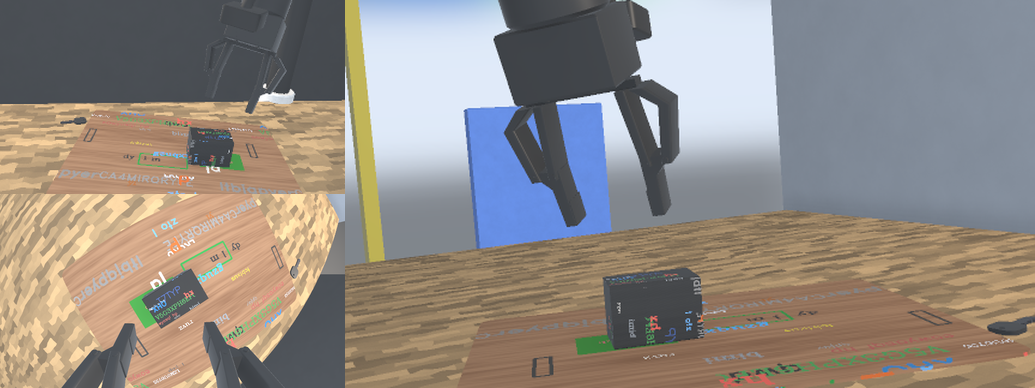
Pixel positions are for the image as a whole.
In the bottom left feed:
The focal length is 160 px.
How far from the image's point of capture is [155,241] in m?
0.224

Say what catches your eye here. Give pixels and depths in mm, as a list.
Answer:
- key (295, 269): 254 mm
- box (174, 298): 184 mm

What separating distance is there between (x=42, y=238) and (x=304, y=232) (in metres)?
0.546

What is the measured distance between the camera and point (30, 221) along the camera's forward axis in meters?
0.195

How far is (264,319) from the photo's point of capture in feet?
0.831

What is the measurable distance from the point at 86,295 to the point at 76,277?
0.033 meters

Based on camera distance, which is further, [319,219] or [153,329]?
[319,219]

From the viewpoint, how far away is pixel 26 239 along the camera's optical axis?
0.197 metres

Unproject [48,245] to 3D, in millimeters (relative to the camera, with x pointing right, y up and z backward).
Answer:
(-216, 79, -206)

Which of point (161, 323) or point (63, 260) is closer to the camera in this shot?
point (161, 323)

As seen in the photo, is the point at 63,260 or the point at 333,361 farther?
the point at 333,361

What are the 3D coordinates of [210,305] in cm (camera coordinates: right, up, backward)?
(6.0, -2.2, -23.9)

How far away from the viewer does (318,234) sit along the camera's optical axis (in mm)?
265

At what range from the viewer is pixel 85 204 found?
0.208m

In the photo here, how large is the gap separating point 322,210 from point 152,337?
22.18 inches

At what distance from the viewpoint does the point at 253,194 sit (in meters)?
0.238

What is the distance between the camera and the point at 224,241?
23.5 cm

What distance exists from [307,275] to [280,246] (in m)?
0.107
